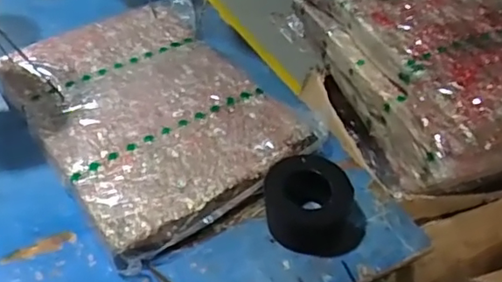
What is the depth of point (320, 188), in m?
0.70
